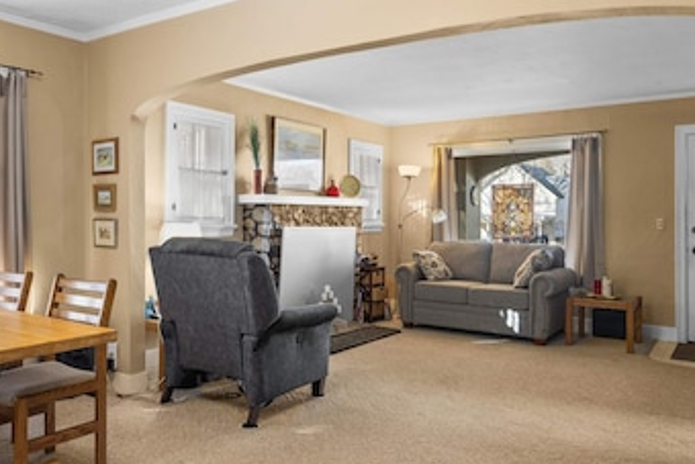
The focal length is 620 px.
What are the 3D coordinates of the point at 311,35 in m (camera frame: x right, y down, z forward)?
(-0.20, -1.07, 3.30)

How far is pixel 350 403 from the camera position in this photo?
4146mm

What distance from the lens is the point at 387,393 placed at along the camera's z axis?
4416 mm

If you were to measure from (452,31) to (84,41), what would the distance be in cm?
287

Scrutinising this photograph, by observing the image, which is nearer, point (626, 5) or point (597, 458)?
point (626, 5)

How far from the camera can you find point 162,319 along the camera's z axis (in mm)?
3988

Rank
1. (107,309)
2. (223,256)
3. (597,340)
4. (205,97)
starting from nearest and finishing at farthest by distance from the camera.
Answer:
(107,309) < (223,256) < (205,97) < (597,340)

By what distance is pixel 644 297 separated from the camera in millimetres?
6862

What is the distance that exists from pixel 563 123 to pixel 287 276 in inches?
145

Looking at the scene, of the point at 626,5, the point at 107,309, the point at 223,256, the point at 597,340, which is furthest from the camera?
the point at 597,340

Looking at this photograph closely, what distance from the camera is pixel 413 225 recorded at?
8448 mm

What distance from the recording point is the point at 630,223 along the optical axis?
695 cm

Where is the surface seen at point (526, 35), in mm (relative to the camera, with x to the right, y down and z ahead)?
(1260, -1413, 4521)

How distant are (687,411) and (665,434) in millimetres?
592

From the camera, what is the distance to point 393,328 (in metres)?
7.02

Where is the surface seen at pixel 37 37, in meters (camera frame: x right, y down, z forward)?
(-2.17, -1.36, 4.07)

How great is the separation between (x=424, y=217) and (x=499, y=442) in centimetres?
504

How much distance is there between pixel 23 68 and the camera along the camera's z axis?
3966 millimetres

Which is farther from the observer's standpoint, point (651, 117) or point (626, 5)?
point (651, 117)

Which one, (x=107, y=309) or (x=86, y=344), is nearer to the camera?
(x=86, y=344)

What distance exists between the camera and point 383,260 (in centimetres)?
837

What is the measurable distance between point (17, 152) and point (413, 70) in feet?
10.8

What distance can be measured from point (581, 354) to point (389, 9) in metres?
4.07
